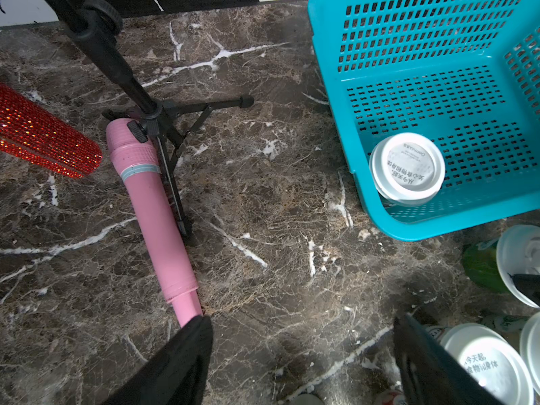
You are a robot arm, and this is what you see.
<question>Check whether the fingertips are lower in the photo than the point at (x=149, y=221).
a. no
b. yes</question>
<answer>b.</answer>
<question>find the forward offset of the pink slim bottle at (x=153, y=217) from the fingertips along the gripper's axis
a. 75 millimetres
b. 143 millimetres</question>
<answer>b.</answer>
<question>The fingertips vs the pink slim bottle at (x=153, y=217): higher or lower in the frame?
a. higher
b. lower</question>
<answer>b.</answer>
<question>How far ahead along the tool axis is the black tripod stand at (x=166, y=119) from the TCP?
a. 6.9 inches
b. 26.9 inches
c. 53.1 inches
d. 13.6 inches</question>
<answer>a.</answer>
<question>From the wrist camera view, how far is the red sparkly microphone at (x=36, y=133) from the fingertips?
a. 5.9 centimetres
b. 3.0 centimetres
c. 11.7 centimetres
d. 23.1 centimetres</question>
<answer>d.</answer>
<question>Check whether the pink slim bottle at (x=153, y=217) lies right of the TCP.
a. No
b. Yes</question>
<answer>a.</answer>
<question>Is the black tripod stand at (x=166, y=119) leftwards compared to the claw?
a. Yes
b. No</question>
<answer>a.</answer>
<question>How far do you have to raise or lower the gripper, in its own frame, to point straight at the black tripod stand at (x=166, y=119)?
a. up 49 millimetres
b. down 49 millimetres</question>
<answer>a.</answer>
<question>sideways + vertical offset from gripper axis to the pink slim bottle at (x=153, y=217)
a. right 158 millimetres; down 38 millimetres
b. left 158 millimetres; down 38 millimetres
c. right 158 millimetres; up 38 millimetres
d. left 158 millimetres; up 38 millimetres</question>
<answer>b.</answer>
